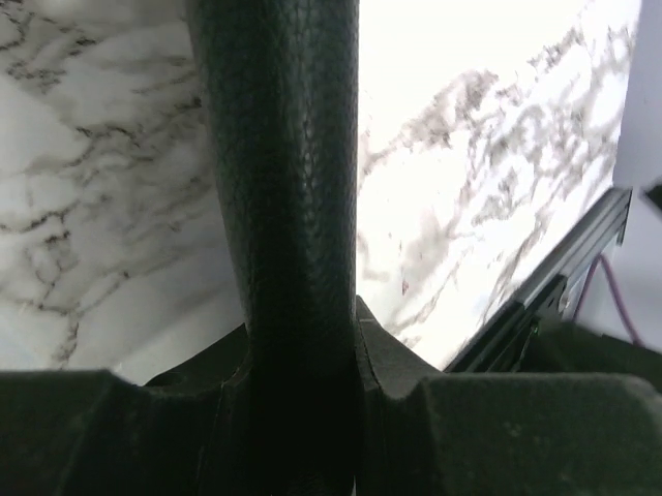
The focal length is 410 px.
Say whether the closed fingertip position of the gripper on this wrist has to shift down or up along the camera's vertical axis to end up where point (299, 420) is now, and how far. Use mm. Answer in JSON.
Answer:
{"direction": "down", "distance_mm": 21}

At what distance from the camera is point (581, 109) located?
387mm

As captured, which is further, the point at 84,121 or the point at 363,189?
the point at 363,189

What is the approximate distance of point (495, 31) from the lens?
0.829ft

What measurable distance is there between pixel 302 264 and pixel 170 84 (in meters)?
0.092

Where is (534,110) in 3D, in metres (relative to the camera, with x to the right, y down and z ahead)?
(0.158, -0.113, 0.317)

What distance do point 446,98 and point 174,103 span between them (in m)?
0.161

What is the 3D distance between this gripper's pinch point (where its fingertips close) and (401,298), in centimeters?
12.4

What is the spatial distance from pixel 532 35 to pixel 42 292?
0.327 meters

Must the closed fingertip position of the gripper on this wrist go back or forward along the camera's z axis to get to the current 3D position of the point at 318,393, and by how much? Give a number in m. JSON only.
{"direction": "back", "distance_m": 0.055}

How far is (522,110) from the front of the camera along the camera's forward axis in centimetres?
30.5

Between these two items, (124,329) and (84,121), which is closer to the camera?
(84,121)

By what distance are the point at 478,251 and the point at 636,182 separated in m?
0.396

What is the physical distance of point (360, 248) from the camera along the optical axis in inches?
8.71

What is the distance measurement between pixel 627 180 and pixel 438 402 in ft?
2.185

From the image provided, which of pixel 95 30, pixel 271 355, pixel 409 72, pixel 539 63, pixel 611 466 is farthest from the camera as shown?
pixel 539 63

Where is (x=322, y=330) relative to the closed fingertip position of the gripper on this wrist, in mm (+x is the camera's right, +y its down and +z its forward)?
(4, -2, -61)

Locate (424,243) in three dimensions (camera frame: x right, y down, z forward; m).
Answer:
(0.059, -0.006, 0.262)

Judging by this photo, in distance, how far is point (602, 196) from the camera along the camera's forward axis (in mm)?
521

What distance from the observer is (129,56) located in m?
0.123

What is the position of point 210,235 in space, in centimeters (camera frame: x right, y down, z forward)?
(-4.8, -0.7, 15.8)

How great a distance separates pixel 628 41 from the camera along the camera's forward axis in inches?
16.66

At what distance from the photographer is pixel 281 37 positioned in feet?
0.211

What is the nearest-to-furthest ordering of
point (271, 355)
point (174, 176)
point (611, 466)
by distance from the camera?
point (611, 466) → point (271, 355) → point (174, 176)

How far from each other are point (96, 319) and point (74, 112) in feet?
0.221

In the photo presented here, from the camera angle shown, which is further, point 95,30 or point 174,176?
point 174,176

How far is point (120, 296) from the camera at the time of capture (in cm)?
14.1
